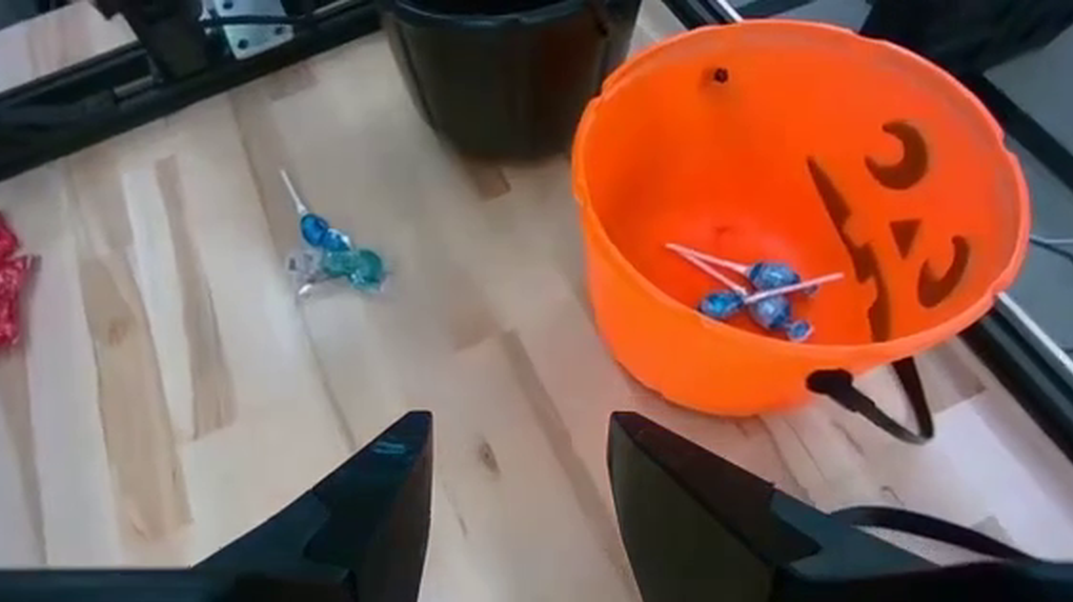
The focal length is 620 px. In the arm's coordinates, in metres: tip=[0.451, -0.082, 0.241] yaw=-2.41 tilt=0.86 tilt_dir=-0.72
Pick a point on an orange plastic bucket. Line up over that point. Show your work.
Orange plastic bucket: at (782, 143)
Where the gripper would land: (562, 590)
Offset right in the picture ~ 0.137 m
Offset up in the picture ~ 0.221 m
Picture right, in the arm's axes = (cos(yaw), sin(yaw)) = (cos(-2.41), sin(-2.41)) = (-0.744, -0.668)
Picture up, in the arm's axes = (-sin(yaw), cos(yaw)) = (0.668, -0.744)
Move = offset right * picture right + offset up * picture up = 0.137 * (-0.744, -0.668) + 0.221 * (0.668, -0.744) = (0.046, -0.256) m
Goal = tip + move = (0.451, -0.082) + (0.046, -0.256) = (0.497, -0.338) m
Distance to move = sqrt(0.046**2 + (-0.256)**2) = 0.260 m
Lined up before moving (within 0.02 m)? 0.260 >= 0.02, so no
